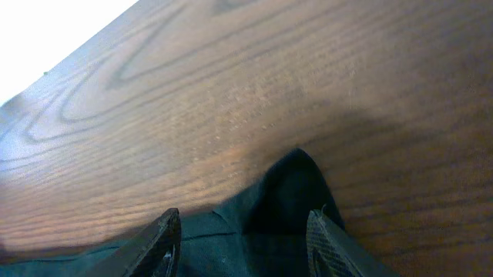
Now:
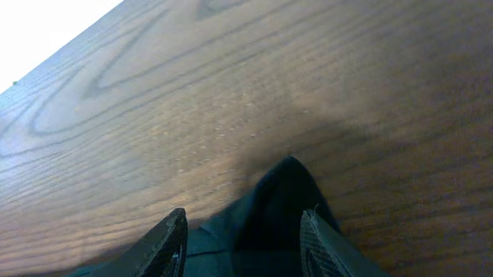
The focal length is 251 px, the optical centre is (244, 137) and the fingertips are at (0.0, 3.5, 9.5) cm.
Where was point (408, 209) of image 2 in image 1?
[407, 202]
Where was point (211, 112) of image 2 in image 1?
[226, 105]
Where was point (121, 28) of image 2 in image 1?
[142, 23]
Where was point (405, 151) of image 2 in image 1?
[410, 146]
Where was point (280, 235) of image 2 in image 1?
[286, 221]
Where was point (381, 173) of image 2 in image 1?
[386, 166]
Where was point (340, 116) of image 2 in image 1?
[350, 111]
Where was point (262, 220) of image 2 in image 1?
[269, 207]
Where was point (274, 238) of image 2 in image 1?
[280, 223]
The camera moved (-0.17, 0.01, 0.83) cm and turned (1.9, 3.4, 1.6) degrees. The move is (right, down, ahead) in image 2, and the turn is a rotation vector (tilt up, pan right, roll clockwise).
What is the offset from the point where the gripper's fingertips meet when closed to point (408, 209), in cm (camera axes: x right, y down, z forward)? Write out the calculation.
Match in image 1: (407, 202)
Lens distortion: small
Without the rotation = (407, 202) rotated by (-1.9, -3.4, -1.6) degrees = (390, 204)
Disparity in x = 390 - 408 = -18 px
Pixels from centre = 390 - 244 = 146 px
Depth = (focal length * move right - pixels from centre * move ahead) / disparity = (251 * (-0.17) - 146 * 0.83) / (-18) = (-42.67 - 121.18) / (-18) = -163.85 / (-18) = 9.1 cm
Right of the camera = (x - centre x) * depth / focal length = (408 - 244) * 9.1 / 251 = 5.9 cm
Down from the camera = (y - centre y) * depth / focal length = (209 - 137) * 9.1 / 251 = 2.6 cm
Offset = (right, down, depth) - fingertips = (5.9, 2.6, 9.1) - (0.0, 3.5, 9.5) = (5.9, -0.9, -0.4) cm
Would closing now pinch that exact spot? no
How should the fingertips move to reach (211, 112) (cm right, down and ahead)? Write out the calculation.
Match in image 1: (226, 105)
Lens distortion: small
Without the rotation = (226, 105) rotated by (-1.9, -3.4, -1.6) degrees = (210, 114)
Disparity in y = 114 - 112 = 2 px, too small to triangulate
Depth ≈ 15.3 cm
Right of the camera = (x - centre x) * depth / focal length = (211 - 244) * 15.3 / 251 = -2.0 cm
Down from the camera = (y - centre y) * depth / focal length = (112 - 137) * 15.3 / 251 = -1.5 cm
Offset = (right, down, depth) - fingertips = (-2.0, -1.5, 15.3) - (0.0, 3.5, 9.5) = (-2.0, -5.0, 5.8) cm
Would closing now pinch that exact spot? no
